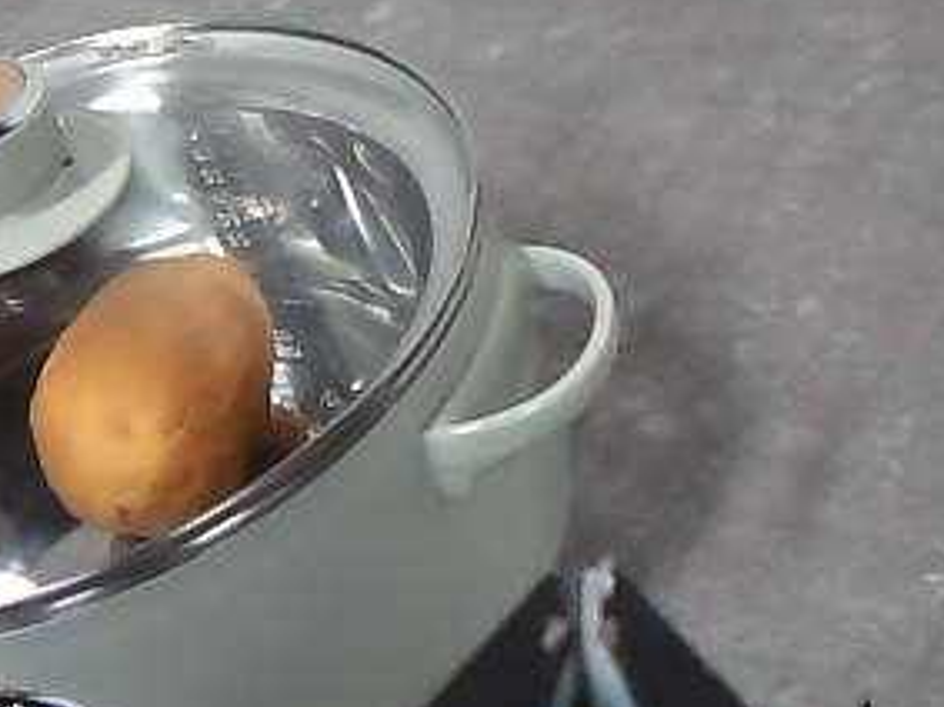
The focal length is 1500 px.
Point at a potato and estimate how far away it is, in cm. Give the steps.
Location: (151, 428)
Edges: (34, 399), (267, 392)
Size in pixels = √((267 - 34)² + (399 - 392)²) = 233 px
True size ≈ 6.4 cm
Distance = focal length · true size / size in pixels = 1500 · 6.4 / 233 = 41.2 cm
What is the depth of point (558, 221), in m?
0.61
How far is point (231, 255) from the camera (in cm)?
48.0
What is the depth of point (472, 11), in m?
0.74
